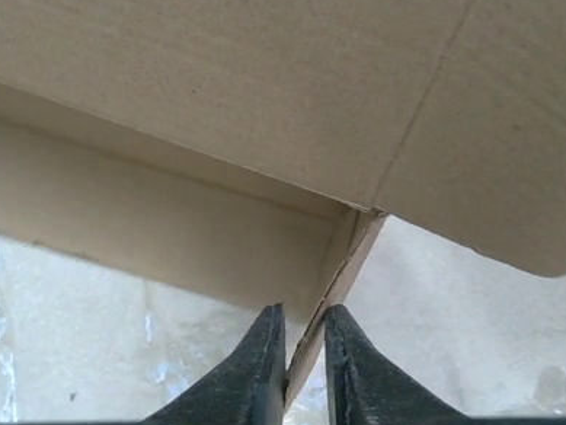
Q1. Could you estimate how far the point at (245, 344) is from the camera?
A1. I'd estimate 113 millimetres.

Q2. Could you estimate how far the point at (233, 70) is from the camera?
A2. I'd estimate 120 millimetres.

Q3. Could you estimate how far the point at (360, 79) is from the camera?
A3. I'd estimate 113 millimetres.

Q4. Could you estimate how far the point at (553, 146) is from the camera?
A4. I'd estimate 111 millimetres.

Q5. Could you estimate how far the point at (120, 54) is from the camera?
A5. I'd estimate 126 millimetres.

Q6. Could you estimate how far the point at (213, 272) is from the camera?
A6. I'd estimate 239 millimetres.

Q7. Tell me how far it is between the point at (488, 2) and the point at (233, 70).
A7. ~50 millimetres

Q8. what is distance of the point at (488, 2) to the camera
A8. 99 millimetres from the camera.

